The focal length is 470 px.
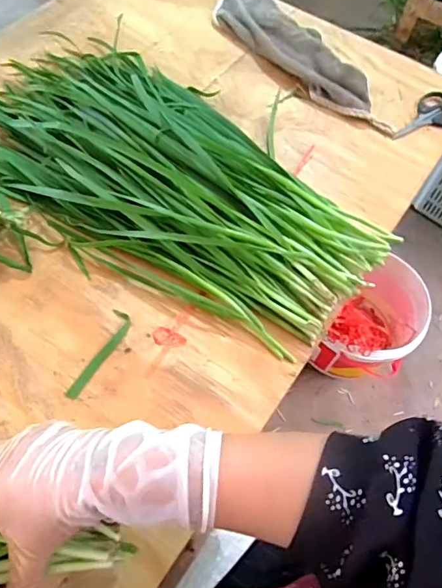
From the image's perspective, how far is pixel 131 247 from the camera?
486 mm

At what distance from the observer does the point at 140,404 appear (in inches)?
16.37

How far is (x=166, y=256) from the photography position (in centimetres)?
47.7

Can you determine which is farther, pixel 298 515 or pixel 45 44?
pixel 45 44

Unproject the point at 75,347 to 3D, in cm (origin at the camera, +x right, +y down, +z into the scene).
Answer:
(-13.9, 5.1, 43.9)

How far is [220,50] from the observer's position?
2.241 feet

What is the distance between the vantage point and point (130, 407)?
41.4 centimetres

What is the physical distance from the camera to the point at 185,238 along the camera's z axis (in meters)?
0.475

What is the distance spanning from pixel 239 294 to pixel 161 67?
0.384m

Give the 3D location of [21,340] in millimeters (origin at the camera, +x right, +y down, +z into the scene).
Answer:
(-190, 45, 439)

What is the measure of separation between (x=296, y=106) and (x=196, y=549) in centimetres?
54.7

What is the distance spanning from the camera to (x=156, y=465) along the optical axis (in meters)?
0.249

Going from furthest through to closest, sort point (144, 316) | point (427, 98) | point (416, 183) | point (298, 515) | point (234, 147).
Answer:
1. point (427, 98)
2. point (416, 183)
3. point (234, 147)
4. point (144, 316)
5. point (298, 515)

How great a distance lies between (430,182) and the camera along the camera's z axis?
1.174 metres

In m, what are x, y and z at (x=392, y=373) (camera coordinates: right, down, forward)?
(0.370, 0.173, 1.011)

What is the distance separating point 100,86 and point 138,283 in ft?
0.889

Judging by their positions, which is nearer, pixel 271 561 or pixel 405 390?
pixel 271 561

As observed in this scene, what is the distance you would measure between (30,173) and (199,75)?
285mm

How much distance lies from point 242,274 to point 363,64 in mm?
423

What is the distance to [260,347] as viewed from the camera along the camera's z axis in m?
0.452

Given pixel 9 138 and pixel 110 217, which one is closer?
pixel 110 217

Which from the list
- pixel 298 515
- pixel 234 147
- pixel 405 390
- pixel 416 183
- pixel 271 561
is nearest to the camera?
pixel 298 515

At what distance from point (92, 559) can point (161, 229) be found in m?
0.305
